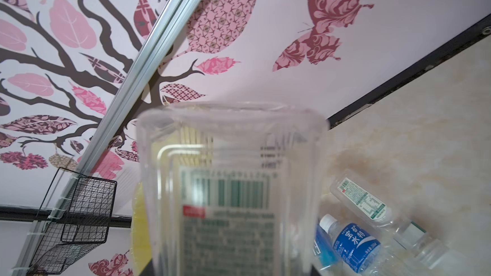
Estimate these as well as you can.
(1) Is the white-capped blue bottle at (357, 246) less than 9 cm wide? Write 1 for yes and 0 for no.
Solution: 1
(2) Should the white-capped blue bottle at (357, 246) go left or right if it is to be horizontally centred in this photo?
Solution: Left.
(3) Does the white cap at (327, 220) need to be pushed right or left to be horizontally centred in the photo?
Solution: Left.
